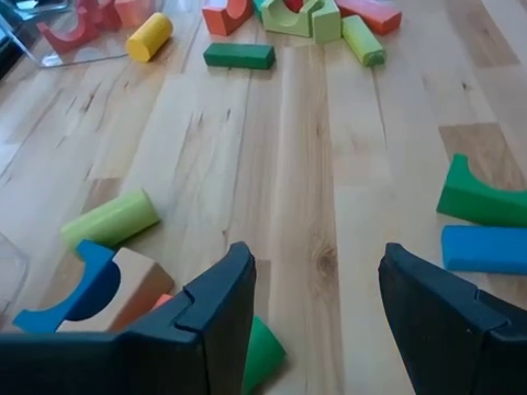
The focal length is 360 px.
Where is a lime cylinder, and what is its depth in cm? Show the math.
Location: (111, 218)
Opposite edges: (66, 246), (153, 203)
Span in the image = √((153 − 66)² + (246 − 203)²) = 97 px
True span ≈ 6.3 cm
Distance = focal length × true span ÷ span in the image = 360 × 6.3 ÷ 97 = 23.4 cm
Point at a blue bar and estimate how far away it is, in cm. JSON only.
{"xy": [519, 249], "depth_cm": 20.1}
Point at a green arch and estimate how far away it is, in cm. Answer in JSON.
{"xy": [497, 195], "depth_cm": 20.8}
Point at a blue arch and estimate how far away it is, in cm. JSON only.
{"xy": [77, 296], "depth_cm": 20.8}
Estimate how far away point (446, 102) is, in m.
0.30
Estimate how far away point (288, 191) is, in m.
0.27
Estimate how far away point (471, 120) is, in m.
0.29
